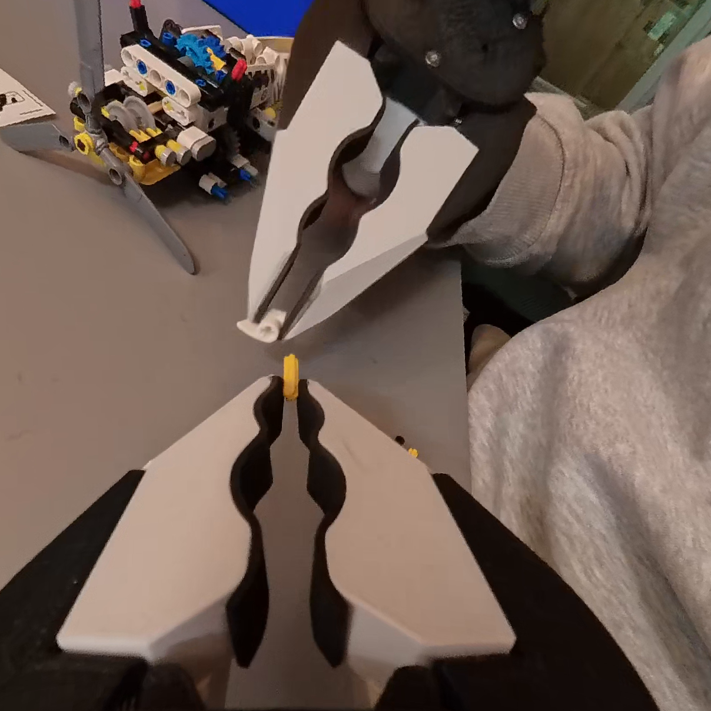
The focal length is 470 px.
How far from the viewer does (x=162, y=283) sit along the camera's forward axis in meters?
0.223

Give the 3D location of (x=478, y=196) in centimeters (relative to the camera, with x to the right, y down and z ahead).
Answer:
(4.3, -5.6, 19.5)

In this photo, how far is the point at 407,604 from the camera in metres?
0.066

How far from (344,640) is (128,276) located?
19.9cm

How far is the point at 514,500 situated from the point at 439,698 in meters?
0.205

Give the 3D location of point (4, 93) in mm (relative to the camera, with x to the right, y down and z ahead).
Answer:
(-190, -138, 256)

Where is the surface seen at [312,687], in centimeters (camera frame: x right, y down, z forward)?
(-1.4, 10.9, 14.0)

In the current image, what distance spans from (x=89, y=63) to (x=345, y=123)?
0.104 meters

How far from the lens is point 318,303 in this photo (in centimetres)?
16.9

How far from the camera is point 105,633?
0.184 feet

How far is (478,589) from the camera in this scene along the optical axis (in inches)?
2.76

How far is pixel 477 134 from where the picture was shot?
0.200 meters

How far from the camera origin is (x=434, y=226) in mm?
186

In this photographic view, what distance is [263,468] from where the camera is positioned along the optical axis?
3.81 inches

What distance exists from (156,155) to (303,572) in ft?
0.636

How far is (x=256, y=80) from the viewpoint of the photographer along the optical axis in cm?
26.0
